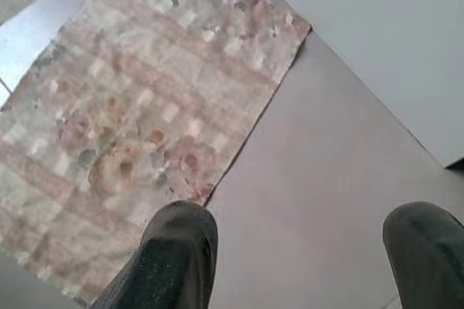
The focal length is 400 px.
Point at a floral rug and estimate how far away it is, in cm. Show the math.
Location: (130, 116)
Opposite edges: (41, 55), (216, 183)
Span in the image = √((216 - 41)² + (183 - 55)²) = 217 px
Actual span ≈ 38.3 cm
Depth = focal length × actual span / span in the image = 400 × 38.3 / 217 = 70.6 cm
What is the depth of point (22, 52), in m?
0.699
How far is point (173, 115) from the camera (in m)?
0.686
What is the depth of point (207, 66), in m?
0.698
